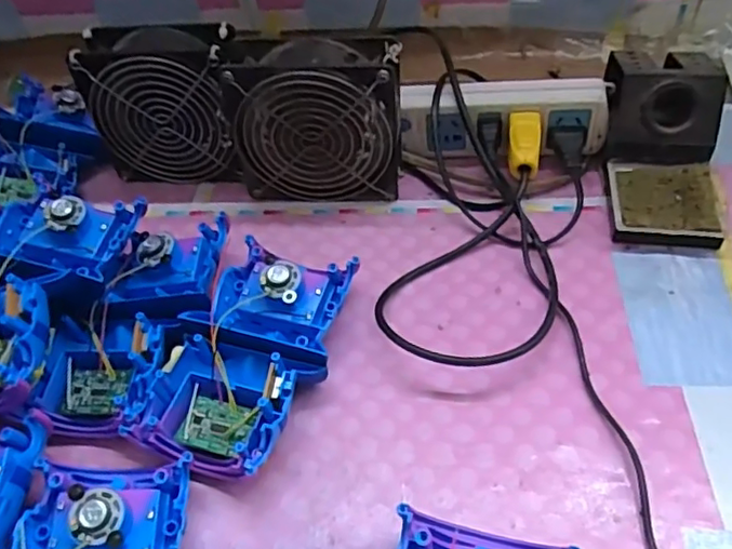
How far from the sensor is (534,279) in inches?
17.32

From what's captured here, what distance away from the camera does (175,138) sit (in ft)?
1.670

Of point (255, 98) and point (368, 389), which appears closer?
point (368, 389)

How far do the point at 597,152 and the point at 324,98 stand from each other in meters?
0.219

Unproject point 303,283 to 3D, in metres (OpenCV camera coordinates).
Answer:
(-0.040, 0.006, 0.414)

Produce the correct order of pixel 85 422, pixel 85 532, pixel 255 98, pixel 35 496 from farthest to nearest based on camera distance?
pixel 255 98, pixel 85 422, pixel 35 496, pixel 85 532

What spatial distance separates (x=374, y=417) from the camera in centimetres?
38.2

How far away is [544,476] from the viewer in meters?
0.354

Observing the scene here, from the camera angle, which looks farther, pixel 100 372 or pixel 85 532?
pixel 100 372

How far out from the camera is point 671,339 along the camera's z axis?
0.404 metres

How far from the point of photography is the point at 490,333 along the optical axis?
0.419 meters

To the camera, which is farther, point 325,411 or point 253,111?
point 253,111

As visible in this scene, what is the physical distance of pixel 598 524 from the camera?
33.6 cm

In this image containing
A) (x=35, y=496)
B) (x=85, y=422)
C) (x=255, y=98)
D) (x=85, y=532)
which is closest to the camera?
(x=85, y=532)

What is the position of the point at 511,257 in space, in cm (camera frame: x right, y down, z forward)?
(10.1, -1.2, 45.6)

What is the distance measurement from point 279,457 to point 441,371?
110mm

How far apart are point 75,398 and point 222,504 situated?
0.113 m

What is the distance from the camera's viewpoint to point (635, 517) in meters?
0.337

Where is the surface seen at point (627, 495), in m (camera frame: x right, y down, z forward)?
(0.136, 0.115, 0.345)

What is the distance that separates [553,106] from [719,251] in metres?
0.153

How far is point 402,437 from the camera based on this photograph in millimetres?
372

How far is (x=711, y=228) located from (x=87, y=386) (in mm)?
413

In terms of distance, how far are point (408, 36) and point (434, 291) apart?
0.292m
